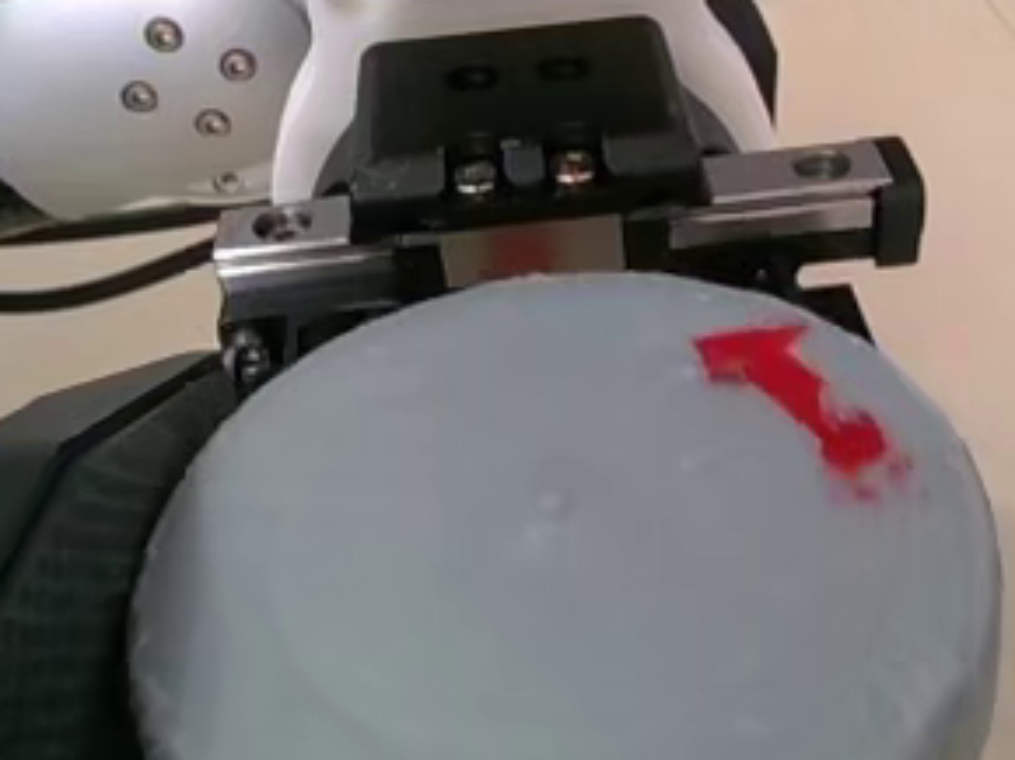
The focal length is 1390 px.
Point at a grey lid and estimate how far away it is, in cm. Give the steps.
Location: (568, 681)
Opposite edges: (134, 649), (995, 649)
Apparent size = 995 - 134 = 861 px
Real size ≈ 4.5 cm
Depth = focal length * real size / apparent size = 1390 * 4.5 / 861 = 7.3 cm
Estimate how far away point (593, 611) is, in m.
0.07
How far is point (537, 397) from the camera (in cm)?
8.4
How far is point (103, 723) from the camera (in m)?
0.07
